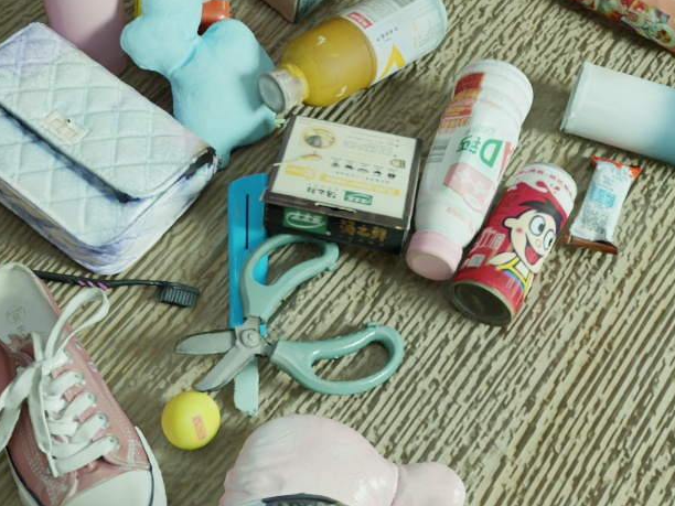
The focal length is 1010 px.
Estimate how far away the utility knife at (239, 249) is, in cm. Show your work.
Opposite edges: (247, 175), (247, 413)
True size across the view ~ 18.3 cm
Size in pixels = 413 - 175 = 238 px
Distance = focal length * true size / size in pixels = 1010 * 18.3 / 238 = 77.7 cm
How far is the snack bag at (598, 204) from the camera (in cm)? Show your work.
Opposite edges: (615, 160), (590, 248)
True size across the view ~ 7.6 cm
Size in pixels = sqrt((615 - 590)**2 + (248 - 160)**2) = 91 px
Distance = focal length * true size / size in pixels = 1010 * 7.6 / 91 = 84.4 cm
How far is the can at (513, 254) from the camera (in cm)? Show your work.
Opposite edges: (556, 166), (472, 318)
True size across the view ~ 13.7 cm
Size in pixels = sqrt((556 - 472)**2 + (318 - 166)**2) = 174 px
Distance = focal length * true size / size in pixels = 1010 * 13.7 / 174 = 79.5 cm
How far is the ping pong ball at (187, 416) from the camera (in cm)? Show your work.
Opposite edges: (190, 390), (190, 450)
True size across the view ~ 4.2 cm
Size in pixels = 450 - 390 = 60 px
Distance = focal length * true size / size in pixels = 1010 * 4.2 / 60 = 70.7 cm
